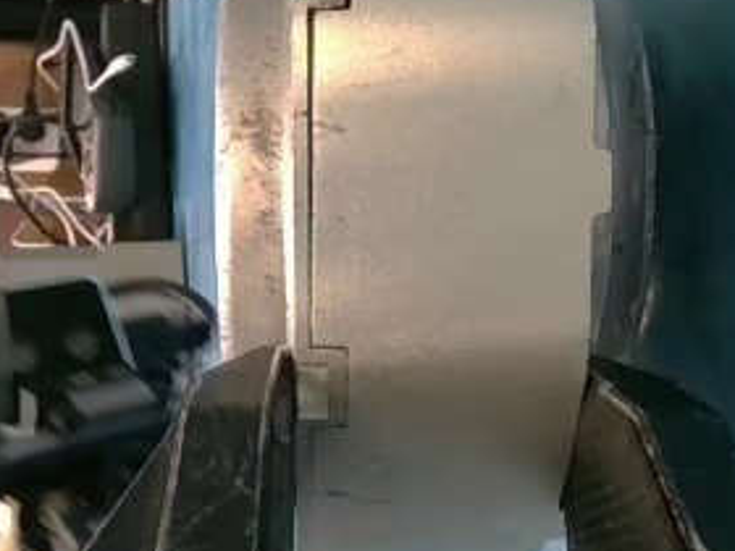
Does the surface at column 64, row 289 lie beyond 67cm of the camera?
nope
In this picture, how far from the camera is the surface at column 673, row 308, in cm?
Its depth is about 11.9cm.
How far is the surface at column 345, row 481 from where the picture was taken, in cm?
Close to 9.1cm.
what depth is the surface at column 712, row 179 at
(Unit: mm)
114mm from the camera.
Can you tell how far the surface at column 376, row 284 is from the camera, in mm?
Maybe 86mm.
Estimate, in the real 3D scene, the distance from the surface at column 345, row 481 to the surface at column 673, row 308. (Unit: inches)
Straight line: 1.9in.
